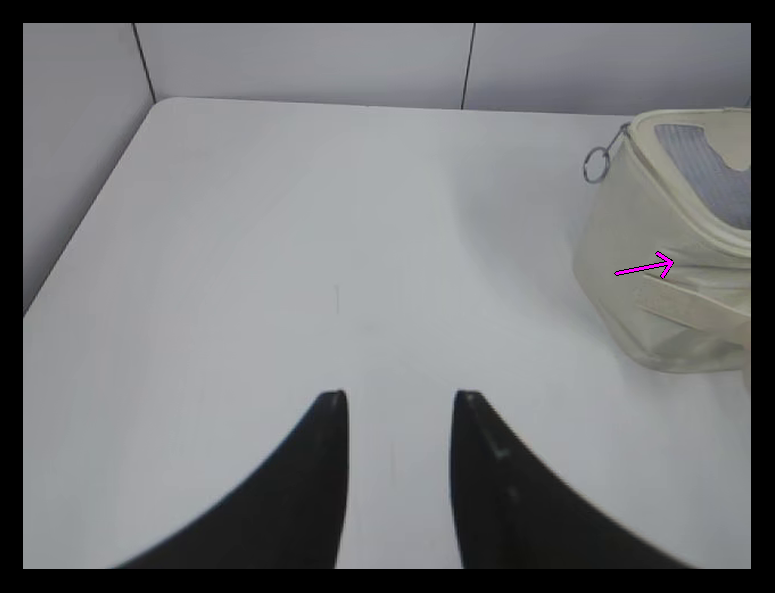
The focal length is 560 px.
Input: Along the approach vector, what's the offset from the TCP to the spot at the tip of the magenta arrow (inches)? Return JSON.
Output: {"result_in": 9.7}
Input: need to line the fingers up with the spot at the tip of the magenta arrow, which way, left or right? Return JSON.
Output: {"result": "right"}
